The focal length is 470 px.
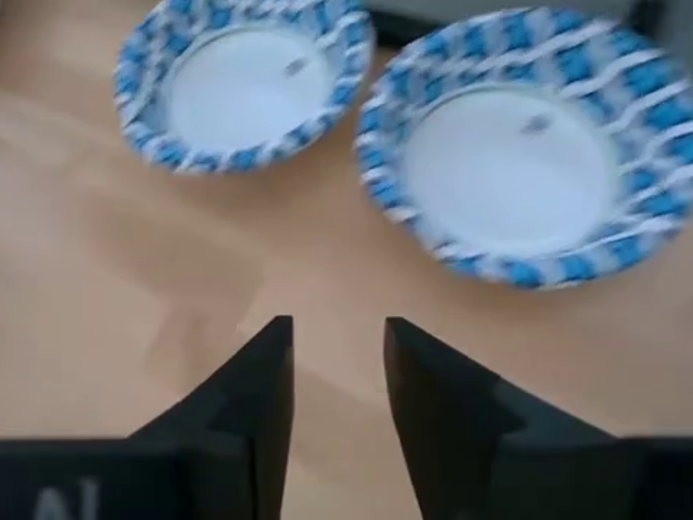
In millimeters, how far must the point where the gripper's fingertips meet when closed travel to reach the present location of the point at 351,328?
195

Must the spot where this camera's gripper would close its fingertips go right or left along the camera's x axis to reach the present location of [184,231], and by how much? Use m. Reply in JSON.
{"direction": "left", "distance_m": 0.121}

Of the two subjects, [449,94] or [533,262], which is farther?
[449,94]

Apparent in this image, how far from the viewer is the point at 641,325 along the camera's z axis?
29.4 cm

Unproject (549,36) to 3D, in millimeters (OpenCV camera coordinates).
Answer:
(136, -150, 324)

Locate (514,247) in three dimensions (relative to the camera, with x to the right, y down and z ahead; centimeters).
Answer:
(10.2, -0.8, 29.6)

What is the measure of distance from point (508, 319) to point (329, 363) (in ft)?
0.376

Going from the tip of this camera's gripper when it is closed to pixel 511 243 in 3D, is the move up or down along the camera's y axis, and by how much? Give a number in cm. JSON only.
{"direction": "up", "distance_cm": 2.8}

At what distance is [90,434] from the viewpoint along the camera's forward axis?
285mm

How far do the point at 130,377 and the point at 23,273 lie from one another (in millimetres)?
126

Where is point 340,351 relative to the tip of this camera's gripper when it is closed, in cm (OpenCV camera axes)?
(-0.5, 4.0, 18.8)

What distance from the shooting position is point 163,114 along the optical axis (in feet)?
1.144

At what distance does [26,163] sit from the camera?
37.1 cm

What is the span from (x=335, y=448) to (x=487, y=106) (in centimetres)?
24.9

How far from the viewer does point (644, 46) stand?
306mm

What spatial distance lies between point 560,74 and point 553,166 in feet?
0.209

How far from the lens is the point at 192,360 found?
0.300 meters

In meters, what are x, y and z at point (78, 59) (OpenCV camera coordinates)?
(-0.251, -0.187, 0.412)

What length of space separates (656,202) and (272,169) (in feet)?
0.798

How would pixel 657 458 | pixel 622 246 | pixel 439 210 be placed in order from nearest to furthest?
pixel 657 458 → pixel 622 246 → pixel 439 210

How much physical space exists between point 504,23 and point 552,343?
216 millimetres

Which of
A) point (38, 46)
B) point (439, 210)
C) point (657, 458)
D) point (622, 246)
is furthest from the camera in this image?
point (38, 46)

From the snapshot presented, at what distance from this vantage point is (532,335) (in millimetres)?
295

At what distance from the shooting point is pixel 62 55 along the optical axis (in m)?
0.417

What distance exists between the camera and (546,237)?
0.982ft

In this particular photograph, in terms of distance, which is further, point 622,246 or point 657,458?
point 622,246

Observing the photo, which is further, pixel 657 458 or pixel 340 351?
pixel 340 351
